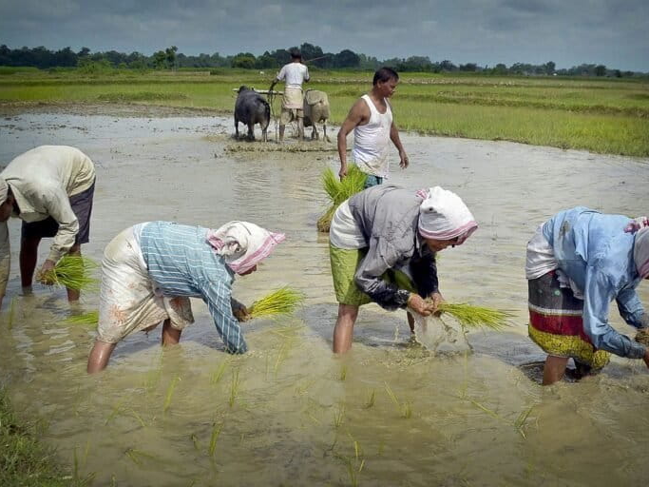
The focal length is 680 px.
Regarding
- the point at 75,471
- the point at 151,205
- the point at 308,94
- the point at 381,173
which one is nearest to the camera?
the point at 75,471

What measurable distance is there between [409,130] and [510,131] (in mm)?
2366

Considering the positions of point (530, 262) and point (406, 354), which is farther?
point (406, 354)

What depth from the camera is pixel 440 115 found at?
19.4 m

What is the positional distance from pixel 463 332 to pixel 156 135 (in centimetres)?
1269

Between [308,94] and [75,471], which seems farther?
[308,94]

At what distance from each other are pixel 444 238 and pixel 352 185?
2.98m

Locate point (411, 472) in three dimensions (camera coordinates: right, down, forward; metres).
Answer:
(0.37, 0.98, 2.92)

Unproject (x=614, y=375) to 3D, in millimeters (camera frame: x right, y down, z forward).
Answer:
(1638, 744, 3856)

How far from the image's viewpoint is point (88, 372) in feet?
12.4

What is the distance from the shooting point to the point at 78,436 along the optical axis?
313 centimetres

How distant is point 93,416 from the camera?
10.9 ft

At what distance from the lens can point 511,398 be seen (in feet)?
11.8

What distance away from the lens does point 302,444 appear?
123 inches

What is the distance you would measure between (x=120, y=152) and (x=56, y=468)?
10.5 m

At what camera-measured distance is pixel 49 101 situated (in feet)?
81.0

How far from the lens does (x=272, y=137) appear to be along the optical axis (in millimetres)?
15410

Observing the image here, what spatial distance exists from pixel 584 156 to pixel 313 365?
380 inches

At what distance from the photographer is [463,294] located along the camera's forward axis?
204 inches

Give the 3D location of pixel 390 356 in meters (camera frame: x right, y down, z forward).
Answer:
(0.40, 0.68, 4.13)

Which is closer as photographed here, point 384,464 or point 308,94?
point 384,464

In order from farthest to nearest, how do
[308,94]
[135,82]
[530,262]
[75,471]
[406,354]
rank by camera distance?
[135,82], [308,94], [406,354], [530,262], [75,471]

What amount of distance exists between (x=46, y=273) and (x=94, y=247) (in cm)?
220
